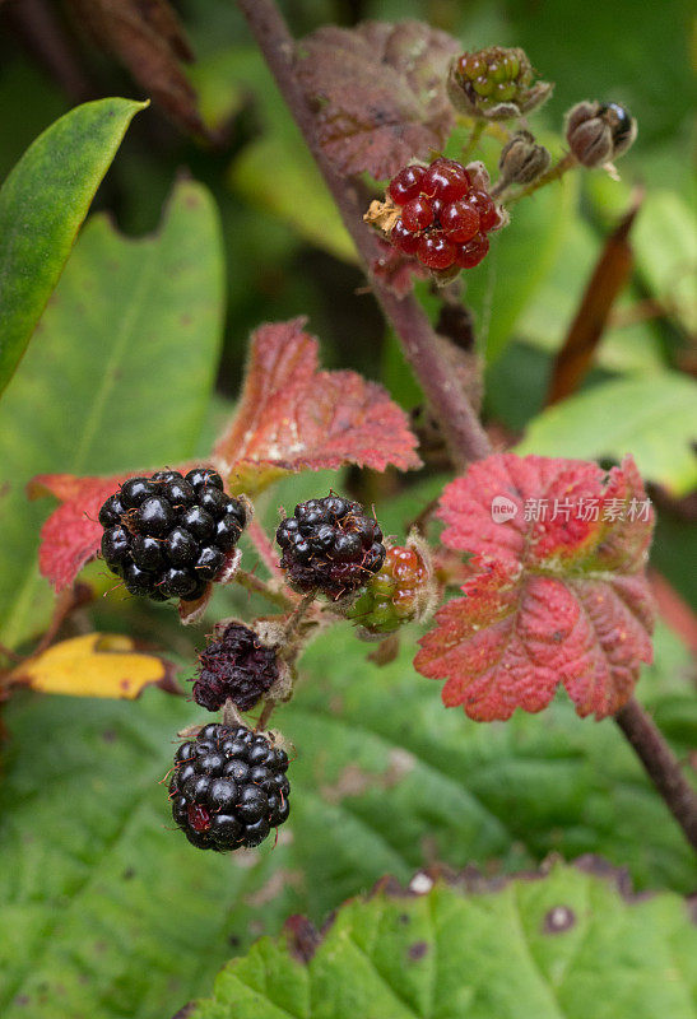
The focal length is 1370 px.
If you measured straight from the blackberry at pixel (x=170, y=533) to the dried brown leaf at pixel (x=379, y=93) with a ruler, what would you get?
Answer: roughly 72 millimetres
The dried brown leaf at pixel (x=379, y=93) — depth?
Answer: roughly 190 millimetres
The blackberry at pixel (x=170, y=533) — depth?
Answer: roughly 160 millimetres
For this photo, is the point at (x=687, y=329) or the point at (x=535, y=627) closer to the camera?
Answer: the point at (x=535, y=627)
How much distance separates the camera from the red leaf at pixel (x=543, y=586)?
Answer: roughly 179 millimetres
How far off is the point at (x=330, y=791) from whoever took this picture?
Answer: roughly 211 millimetres
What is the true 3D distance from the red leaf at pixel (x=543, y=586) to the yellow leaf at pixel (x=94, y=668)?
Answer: roughly 64 millimetres
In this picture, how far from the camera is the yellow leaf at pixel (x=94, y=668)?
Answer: roughly 192 millimetres
